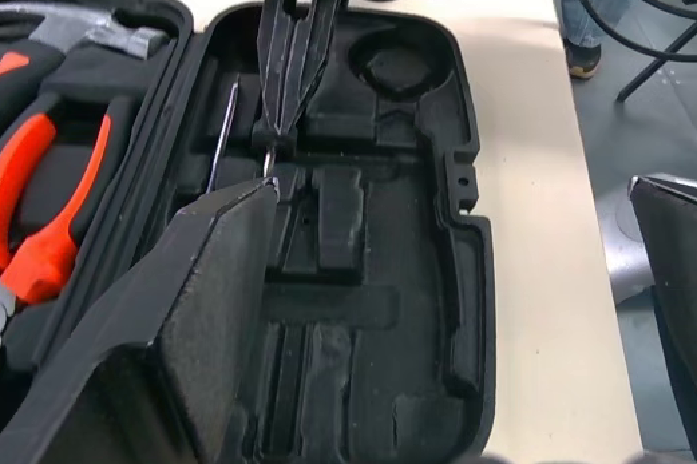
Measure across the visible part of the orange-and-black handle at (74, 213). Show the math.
Real size ≈ 8.4 cm
Endpoints: (20, 298), (130, 128)
Apparent size = sqrt((130 - 20)^2 + (298 - 128)^2) = 202 px
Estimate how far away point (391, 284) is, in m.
0.23
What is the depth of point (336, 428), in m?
0.18
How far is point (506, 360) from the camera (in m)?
0.22
